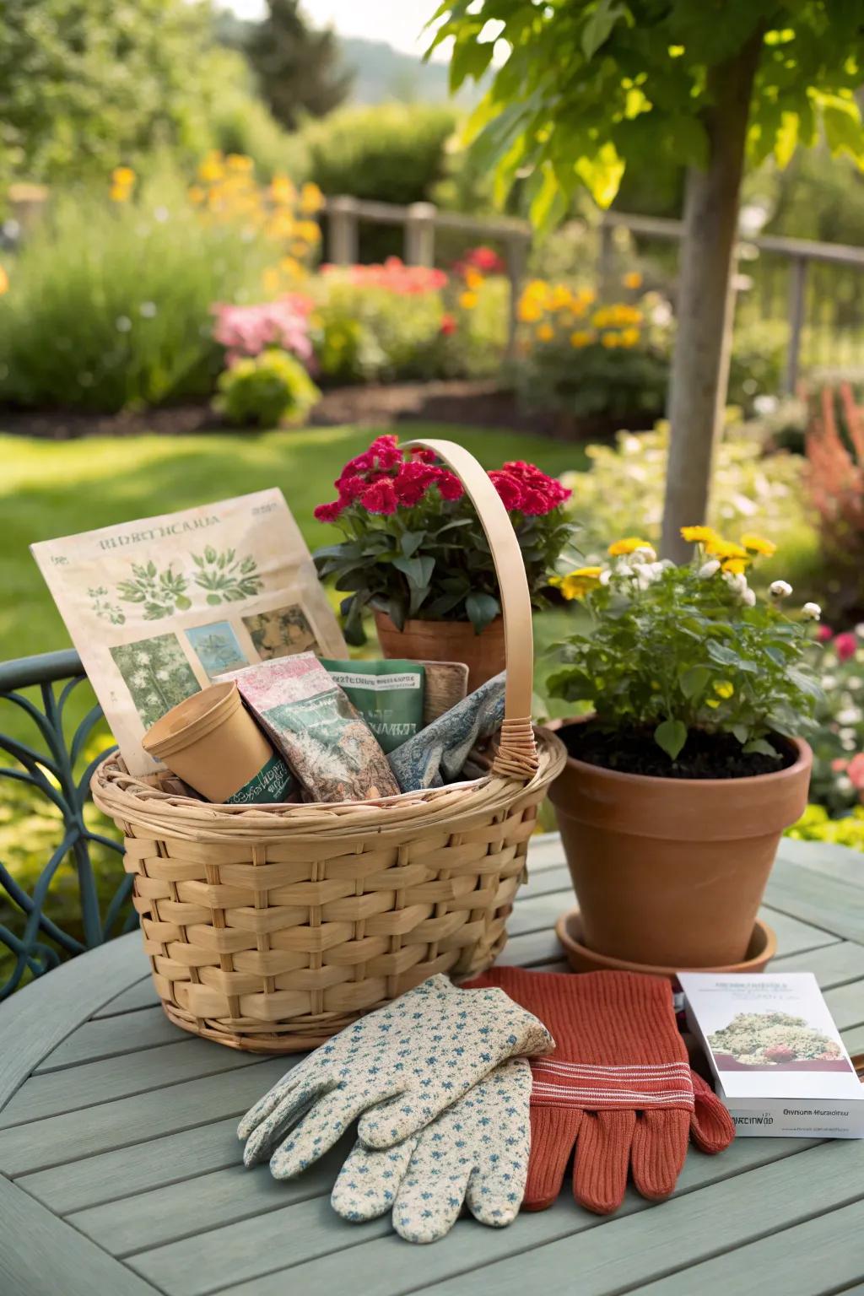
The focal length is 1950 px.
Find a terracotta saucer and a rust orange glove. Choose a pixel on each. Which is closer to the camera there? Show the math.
Terracotta saucer: pixel (609, 963), depth ≈ 147.5 cm
Rust orange glove: pixel (609, 1088), depth ≈ 128.6 cm
Comparison: 128.6 < 147.5
Closer to the camera: rust orange glove
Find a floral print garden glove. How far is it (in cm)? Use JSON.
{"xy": [387, 1073], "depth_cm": 125.6}
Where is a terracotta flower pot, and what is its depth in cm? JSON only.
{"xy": [674, 858], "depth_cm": 144.5}
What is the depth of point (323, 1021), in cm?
135.4
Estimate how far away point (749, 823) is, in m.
1.434
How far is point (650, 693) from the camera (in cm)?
151.9
